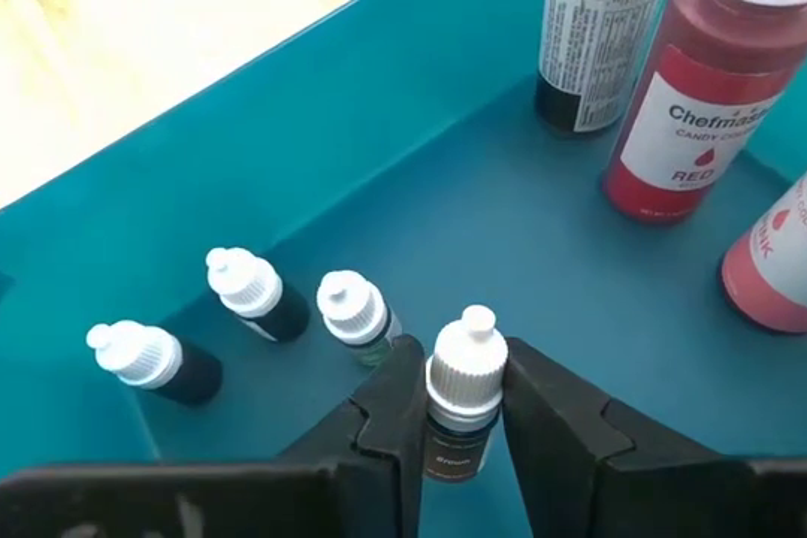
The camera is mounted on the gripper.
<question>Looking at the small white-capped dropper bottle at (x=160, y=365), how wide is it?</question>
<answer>The small white-capped dropper bottle at (x=160, y=365): about 0.7 inches.</answer>
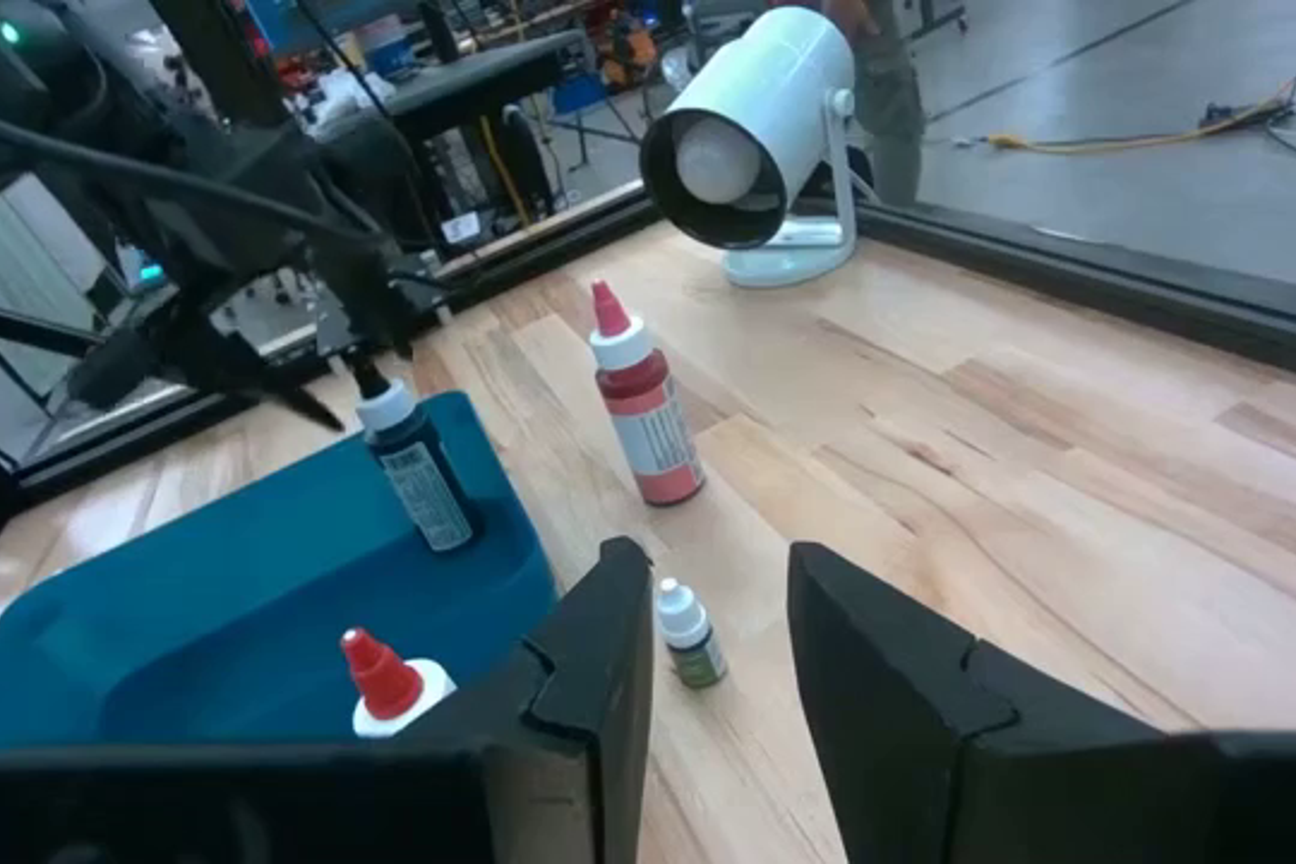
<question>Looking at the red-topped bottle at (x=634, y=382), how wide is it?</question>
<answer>The red-topped bottle at (x=634, y=382): about 1.3 inches.</answer>
